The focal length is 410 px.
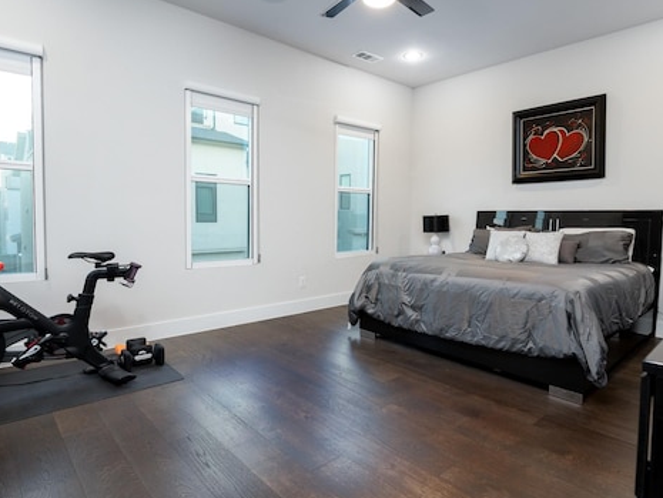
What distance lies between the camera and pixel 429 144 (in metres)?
5.84

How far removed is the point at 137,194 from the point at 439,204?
3.85 metres

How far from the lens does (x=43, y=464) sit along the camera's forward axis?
6.35 ft

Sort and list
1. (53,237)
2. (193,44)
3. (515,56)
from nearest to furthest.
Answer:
(53,237), (193,44), (515,56)

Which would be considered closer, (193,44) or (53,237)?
(53,237)

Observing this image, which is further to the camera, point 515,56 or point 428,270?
point 515,56

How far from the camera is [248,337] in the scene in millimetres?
3894

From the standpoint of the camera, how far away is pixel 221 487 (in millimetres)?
1769

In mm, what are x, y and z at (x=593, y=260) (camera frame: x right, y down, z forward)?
(2461, 104, 3829)

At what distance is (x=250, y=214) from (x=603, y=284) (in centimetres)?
327

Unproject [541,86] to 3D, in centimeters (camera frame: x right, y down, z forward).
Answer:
(241, -187, 467)

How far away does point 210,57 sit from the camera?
4029 millimetres

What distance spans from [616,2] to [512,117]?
1.51 meters

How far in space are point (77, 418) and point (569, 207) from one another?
4809mm

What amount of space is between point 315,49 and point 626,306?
13.0 feet

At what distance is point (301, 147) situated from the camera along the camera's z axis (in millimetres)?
4798

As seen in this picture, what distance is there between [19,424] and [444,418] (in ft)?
7.70

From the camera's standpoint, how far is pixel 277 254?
4.66 metres

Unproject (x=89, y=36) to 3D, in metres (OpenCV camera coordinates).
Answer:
(-1.98, -1.73, 3.36)

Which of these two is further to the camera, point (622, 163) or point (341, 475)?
point (622, 163)

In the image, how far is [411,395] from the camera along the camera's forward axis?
2664 mm

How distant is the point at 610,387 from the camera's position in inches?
109

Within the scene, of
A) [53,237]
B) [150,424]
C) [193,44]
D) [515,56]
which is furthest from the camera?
[515,56]
